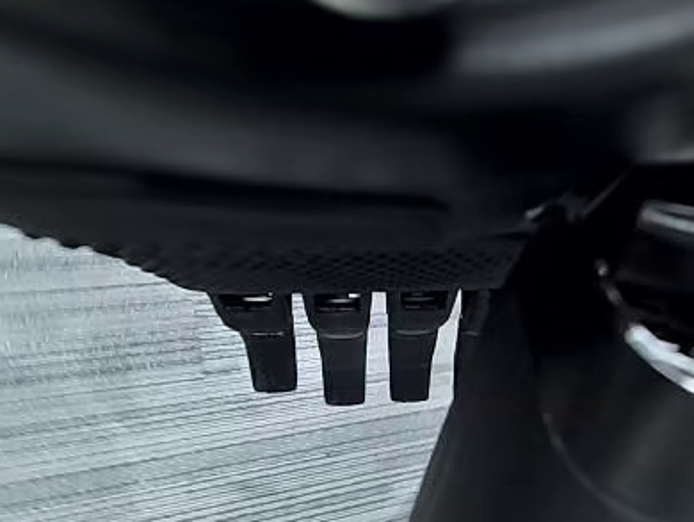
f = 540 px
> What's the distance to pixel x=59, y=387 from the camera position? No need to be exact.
22 in
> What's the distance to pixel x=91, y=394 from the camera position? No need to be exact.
22 in
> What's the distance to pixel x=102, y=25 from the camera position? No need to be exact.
2 in
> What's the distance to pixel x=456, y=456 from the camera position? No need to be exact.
3 in
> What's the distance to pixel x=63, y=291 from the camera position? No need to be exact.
23 in
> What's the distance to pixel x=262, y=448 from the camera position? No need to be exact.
22 in
